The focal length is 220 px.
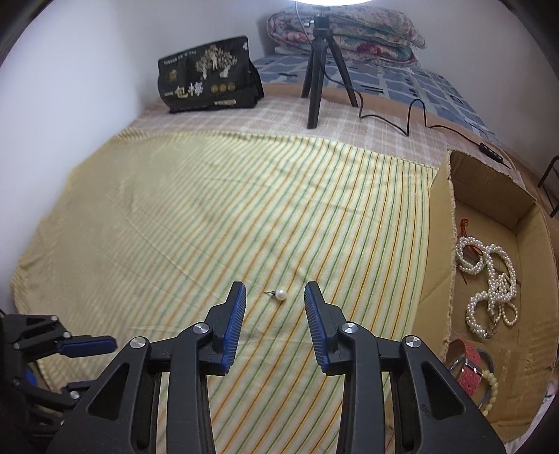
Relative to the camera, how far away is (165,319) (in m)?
0.158

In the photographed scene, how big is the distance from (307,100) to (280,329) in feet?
1.321

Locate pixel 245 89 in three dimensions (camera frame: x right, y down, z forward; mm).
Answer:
(-56, -270, 341)

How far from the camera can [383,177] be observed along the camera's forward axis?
223 millimetres

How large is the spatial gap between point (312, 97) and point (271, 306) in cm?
30.7

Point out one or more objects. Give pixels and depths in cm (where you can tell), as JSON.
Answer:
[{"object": "open cardboard box", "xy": [437, 244], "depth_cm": 13.8}, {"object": "red band", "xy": [470, 382]}, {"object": "small tripod", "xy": [316, 80], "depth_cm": 27.1}, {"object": "black snack bag", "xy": [210, 77], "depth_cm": 33.3}]

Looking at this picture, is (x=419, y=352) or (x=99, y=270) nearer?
(x=419, y=352)

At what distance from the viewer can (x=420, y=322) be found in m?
0.121

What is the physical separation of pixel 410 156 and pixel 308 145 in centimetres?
14.9

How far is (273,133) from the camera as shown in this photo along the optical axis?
0.294m

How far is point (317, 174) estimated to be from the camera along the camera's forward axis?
23.4cm

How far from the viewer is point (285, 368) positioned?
13.1 centimetres

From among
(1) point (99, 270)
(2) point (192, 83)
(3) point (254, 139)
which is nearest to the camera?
(1) point (99, 270)

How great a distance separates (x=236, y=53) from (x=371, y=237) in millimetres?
385

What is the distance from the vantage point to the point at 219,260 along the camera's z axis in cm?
18.5

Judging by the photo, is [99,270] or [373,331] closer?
[373,331]

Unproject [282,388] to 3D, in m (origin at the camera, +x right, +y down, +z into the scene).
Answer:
(0.005, 0.110, 0.122)

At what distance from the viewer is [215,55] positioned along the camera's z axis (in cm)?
29.7
